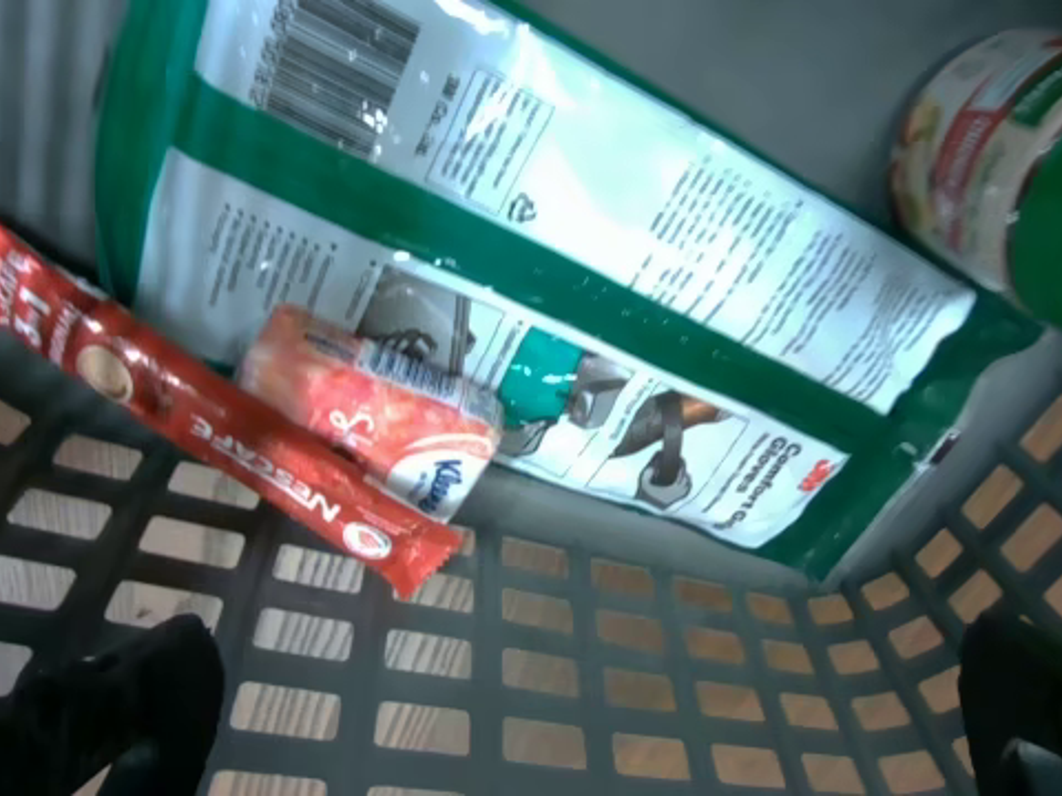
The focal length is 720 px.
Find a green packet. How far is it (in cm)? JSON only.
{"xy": [381, 162], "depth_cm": 19.3}
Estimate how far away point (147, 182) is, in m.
0.189
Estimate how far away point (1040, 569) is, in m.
0.250
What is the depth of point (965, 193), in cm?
17.8
